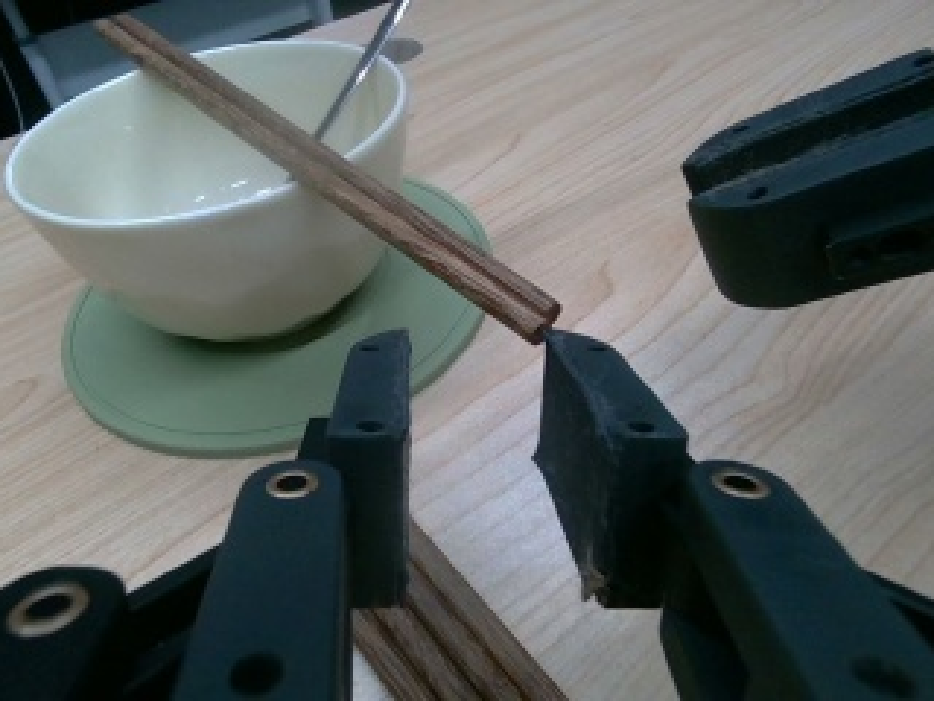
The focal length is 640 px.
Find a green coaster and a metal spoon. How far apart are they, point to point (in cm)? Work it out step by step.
Green coaster: at (197, 398), depth ≈ 20.1 cm
Metal spoon: at (369, 59), depth ≈ 21.2 cm
Difference across the image ≈ 12.5 cm
Depth difference = 21.2 - 20.1 = 1.1 cm
Total distance = sqrt(difference across the image^2 + depth difference^2) = sqrt(12.5^2 + 1.1^2) = 12.5 cm
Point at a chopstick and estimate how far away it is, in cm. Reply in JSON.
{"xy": [506, 296], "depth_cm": 10.8}
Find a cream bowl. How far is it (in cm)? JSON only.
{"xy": [214, 246], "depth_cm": 15.8}
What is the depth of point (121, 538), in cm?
17.2
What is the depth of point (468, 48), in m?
0.397
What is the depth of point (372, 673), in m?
0.136
